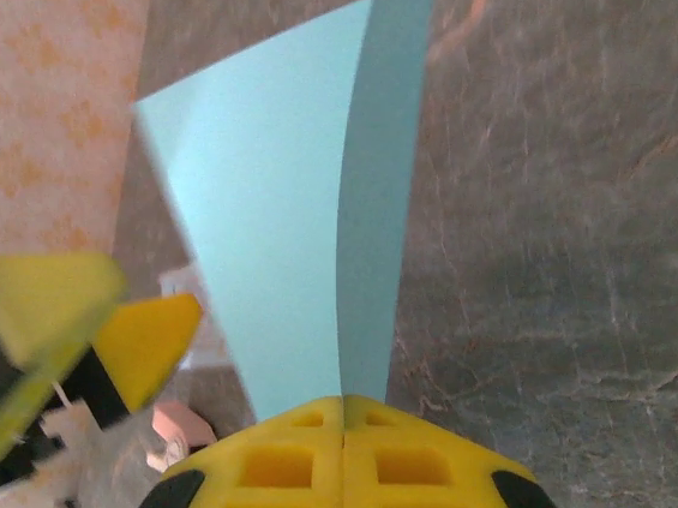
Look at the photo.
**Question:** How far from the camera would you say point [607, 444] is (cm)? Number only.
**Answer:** 15.3

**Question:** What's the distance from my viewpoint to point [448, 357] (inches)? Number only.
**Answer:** 7.9

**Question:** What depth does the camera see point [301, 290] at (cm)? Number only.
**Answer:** 11.7

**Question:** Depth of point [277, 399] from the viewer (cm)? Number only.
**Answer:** 12.6

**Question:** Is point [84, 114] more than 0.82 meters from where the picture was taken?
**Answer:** No

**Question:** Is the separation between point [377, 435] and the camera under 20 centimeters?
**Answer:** Yes

